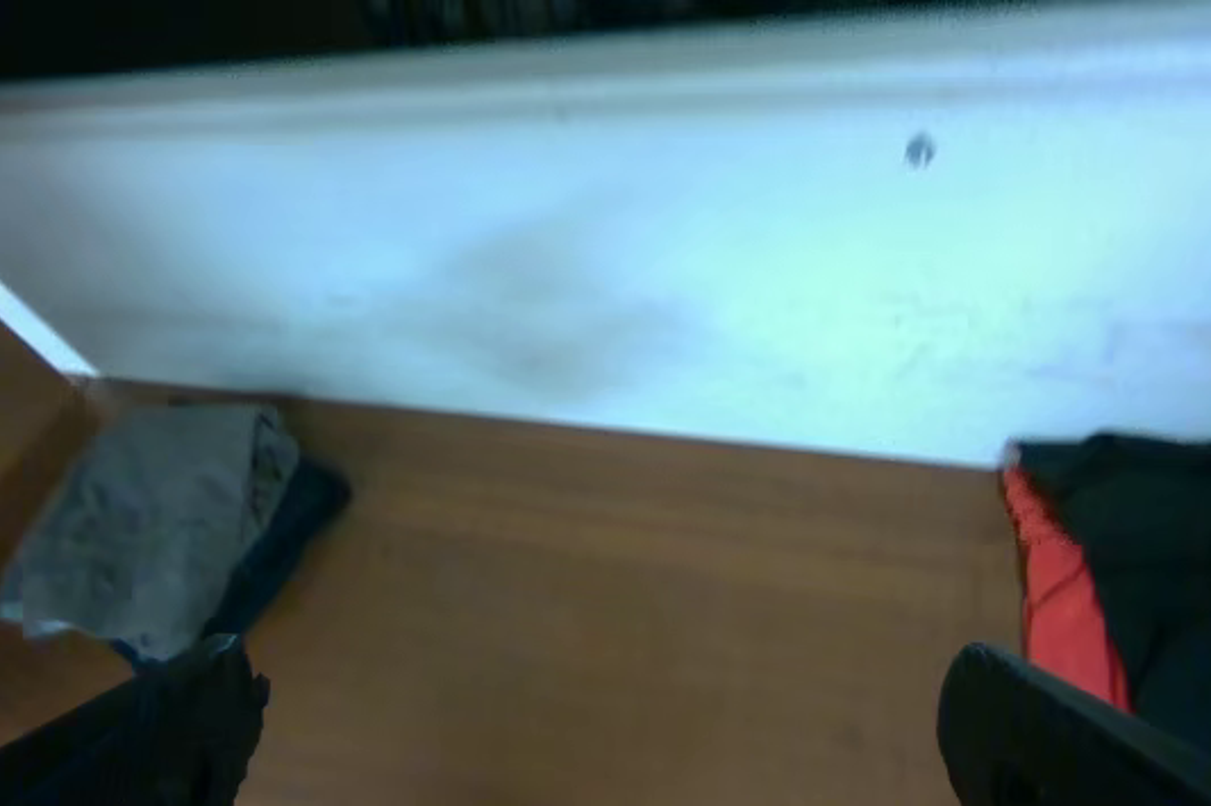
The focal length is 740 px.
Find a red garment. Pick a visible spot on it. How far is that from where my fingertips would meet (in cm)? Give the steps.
Where the fingertips would meet: pixel (596, 676), depth ≈ 9.5 cm
Red garment: pixel (1066, 639), depth ≈ 56.4 cm
Forward = object depth - fingertip depth = 56.4 - 9.5 = 46.9 cm
Right of the fingertips ≈ 36.2 cm
Down from the fingertips ≈ 14.5 cm
Distance = √(forward² + right² + down²) = √(46.9² + 36.2² + 14.5²) = 61.0 cm
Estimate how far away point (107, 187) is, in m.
0.716
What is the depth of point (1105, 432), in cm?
60.7
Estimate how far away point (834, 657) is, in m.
0.602
